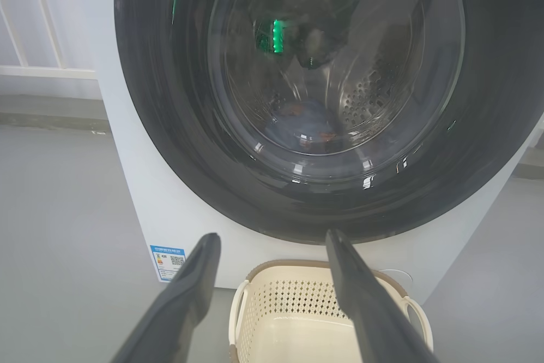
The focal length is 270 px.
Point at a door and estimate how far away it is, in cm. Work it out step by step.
Location: (505, 136)
Edges: (142, 122), (536, 122)
Size in pixels = 536 - 142 = 394 px
True size ≈ 47.4 cm
Distance from the camera = focal length × true size / size in pixels = 270 × 47.4 / 394 = 32.5 cm
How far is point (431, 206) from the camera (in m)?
0.376
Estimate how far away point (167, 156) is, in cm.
36.4
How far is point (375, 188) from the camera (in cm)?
38.1
